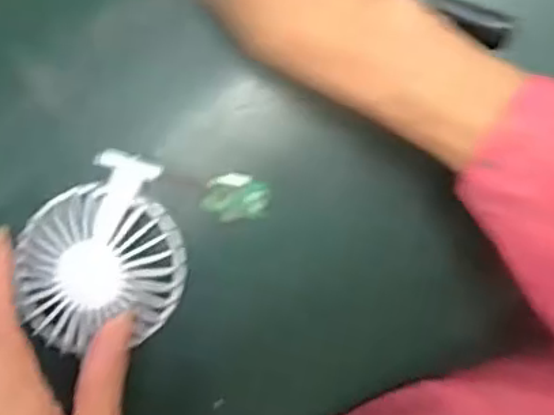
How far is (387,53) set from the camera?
0.331m

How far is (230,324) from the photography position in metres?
0.416

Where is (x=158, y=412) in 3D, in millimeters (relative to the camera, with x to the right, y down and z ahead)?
(-64, 109, 411)

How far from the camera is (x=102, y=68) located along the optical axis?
0.403 meters

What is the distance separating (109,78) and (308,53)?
0.411ft

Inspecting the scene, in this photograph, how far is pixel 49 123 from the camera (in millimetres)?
405

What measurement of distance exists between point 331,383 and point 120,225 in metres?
0.142

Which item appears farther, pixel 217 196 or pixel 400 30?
pixel 217 196

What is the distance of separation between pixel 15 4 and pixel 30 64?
33 millimetres

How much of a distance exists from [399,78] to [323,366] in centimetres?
16.8

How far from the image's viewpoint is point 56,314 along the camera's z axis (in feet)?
1.234

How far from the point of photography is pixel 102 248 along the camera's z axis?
373mm

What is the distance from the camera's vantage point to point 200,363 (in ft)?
1.360

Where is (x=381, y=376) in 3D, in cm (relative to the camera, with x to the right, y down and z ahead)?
(5.4, 8.8, 41.6)

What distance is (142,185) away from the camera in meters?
0.393

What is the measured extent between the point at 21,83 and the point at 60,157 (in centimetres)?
4.6

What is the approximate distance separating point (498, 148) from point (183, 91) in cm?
16.9

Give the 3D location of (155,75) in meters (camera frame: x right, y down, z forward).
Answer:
(-0.067, -0.073, 0.407)

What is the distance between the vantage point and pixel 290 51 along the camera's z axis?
0.339 meters

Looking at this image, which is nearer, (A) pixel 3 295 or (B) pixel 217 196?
(A) pixel 3 295
